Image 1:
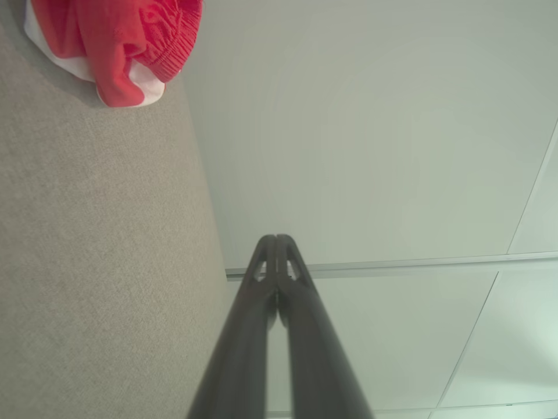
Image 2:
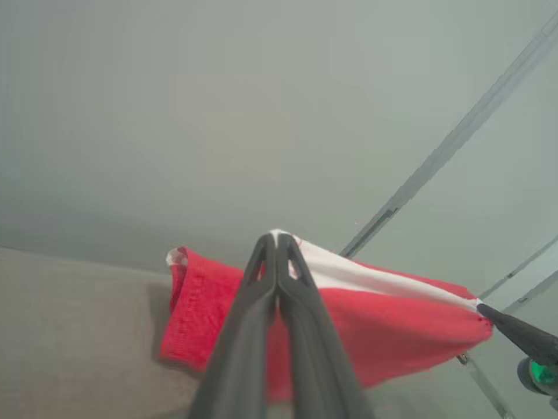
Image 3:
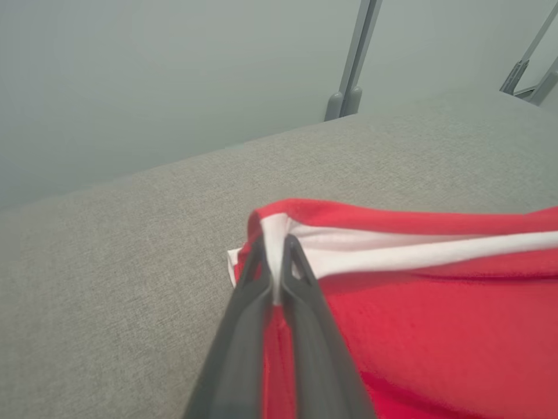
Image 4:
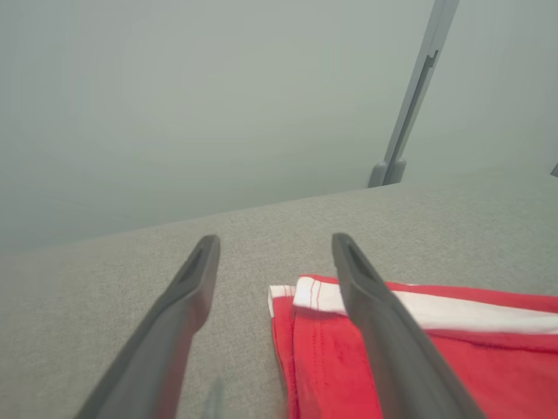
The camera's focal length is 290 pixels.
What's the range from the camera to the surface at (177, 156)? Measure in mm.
505

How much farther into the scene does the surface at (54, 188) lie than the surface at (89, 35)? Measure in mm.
101

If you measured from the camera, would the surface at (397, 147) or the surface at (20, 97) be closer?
surface at (20, 97)

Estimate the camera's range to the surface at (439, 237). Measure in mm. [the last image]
316

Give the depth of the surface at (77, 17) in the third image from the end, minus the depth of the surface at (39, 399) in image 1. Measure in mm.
157

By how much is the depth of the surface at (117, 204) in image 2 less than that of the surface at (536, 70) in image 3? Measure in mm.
572

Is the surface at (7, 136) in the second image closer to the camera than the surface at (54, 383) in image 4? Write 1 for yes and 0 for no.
0

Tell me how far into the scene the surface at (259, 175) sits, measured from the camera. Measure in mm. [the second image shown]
528

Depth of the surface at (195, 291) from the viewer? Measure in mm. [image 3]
173

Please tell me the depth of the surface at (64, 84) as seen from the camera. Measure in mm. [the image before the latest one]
360

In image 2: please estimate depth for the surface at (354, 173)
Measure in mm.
598

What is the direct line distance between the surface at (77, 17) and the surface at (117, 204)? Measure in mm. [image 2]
272

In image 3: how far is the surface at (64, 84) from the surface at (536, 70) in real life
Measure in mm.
1493

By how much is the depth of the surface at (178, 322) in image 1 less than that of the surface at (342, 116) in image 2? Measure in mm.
191

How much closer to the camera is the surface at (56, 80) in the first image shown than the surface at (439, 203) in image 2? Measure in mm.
575

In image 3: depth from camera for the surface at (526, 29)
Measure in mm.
942

